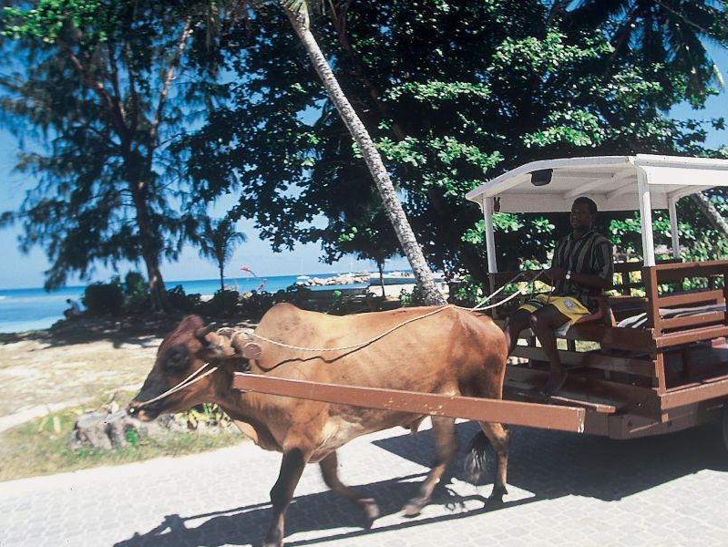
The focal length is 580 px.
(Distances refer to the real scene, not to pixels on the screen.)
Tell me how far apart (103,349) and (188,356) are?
35.5 feet

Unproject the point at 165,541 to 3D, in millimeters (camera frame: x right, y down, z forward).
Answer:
(-1496, 2014, 4406)

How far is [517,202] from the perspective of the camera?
636 cm

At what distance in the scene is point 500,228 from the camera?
11208mm

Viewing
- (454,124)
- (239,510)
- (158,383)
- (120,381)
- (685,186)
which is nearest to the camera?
(158,383)

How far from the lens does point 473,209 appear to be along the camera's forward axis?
12.6m

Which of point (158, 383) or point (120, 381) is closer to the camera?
point (158, 383)

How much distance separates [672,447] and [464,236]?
544 centimetres

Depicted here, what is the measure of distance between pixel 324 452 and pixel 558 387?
6.94 feet

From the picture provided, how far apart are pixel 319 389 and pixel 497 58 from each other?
9291 millimetres

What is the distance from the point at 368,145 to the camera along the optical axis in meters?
9.75

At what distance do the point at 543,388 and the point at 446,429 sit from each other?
96 centimetres

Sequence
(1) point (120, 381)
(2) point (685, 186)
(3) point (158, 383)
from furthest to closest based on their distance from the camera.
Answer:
(1) point (120, 381)
(2) point (685, 186)
(3) point (158, 383)

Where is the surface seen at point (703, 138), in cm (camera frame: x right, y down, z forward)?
(784, -314, 1372)

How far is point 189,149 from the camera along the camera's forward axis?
15454 millimetres

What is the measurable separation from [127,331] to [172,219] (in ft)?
13.4

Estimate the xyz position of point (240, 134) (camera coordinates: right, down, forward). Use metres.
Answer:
(-2.78, -3.14, 12.92)

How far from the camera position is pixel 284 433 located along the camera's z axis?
13.9 ft

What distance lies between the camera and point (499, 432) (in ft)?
16.3

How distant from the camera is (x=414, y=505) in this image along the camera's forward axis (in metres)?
4.74

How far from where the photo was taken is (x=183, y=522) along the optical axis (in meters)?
4.76

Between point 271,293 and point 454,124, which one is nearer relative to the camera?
point 454,124

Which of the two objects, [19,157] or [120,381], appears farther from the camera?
[19,157]
